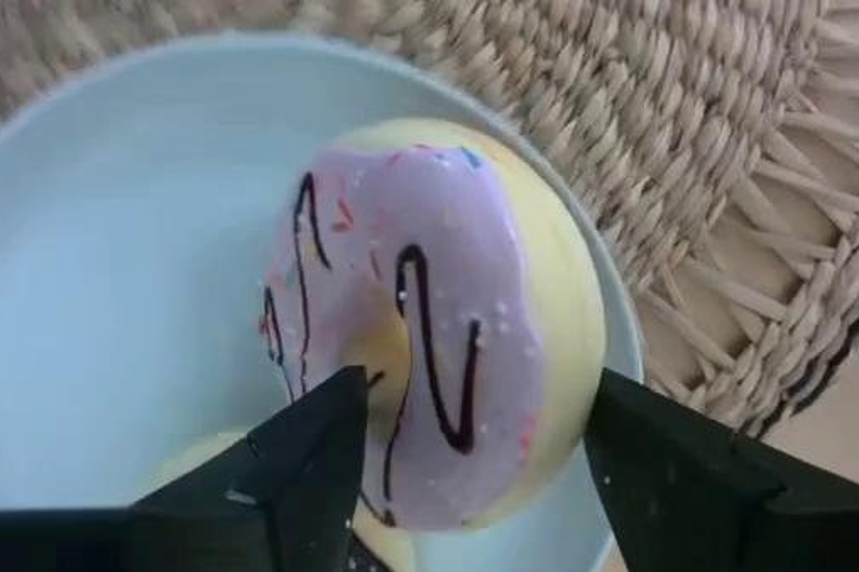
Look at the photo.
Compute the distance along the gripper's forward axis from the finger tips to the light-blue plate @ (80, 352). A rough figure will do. About 4 cm
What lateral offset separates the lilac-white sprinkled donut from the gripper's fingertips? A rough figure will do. 1 cm left
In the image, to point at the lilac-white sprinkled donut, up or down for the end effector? Up
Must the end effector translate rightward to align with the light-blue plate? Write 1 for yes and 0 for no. 0
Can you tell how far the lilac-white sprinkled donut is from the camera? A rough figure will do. About 9 cm
